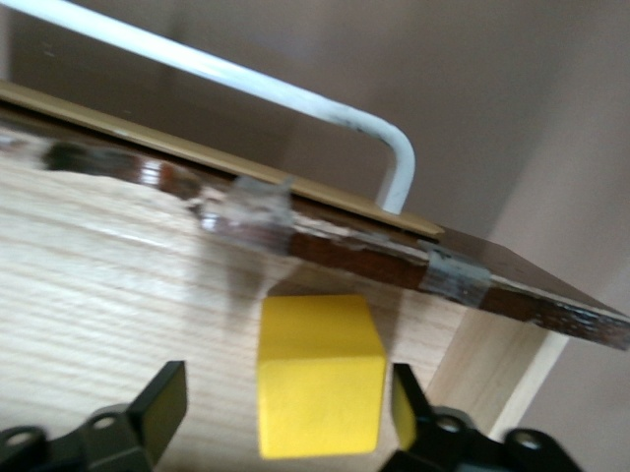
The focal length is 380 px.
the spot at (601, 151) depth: 28 centimeters
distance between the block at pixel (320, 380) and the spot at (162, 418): 6 centimeters
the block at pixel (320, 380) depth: 15 centimeters
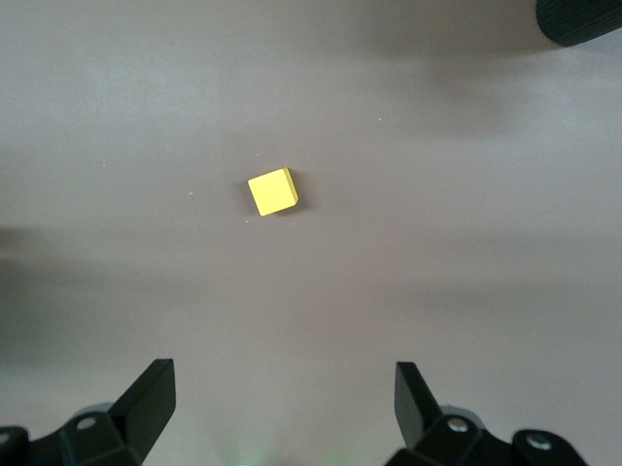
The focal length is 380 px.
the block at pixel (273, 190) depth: 48 centimeters
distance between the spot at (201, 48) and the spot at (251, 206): 22 centimeters
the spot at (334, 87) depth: 49 centimeters
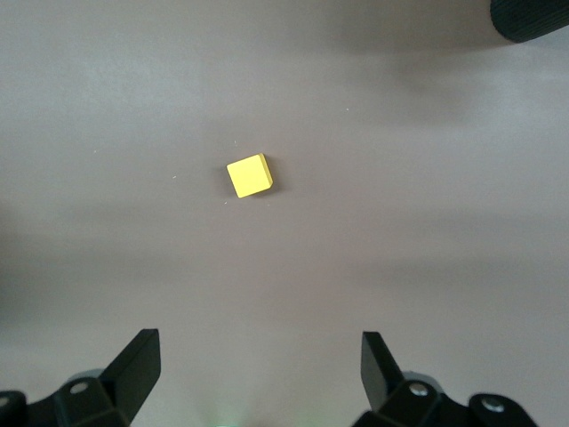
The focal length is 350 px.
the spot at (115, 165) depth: 53 centimeters
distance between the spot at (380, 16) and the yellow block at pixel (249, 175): 28 centimeters
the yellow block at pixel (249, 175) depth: 48 centimeters
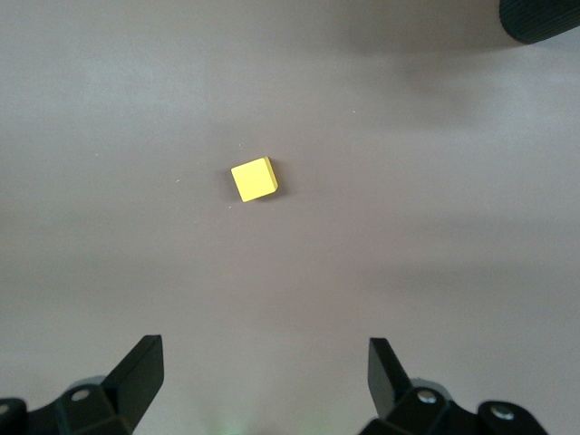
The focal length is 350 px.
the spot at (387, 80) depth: 48 centimeters
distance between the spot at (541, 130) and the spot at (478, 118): 9 centimeters
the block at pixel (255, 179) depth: 48 centimeters
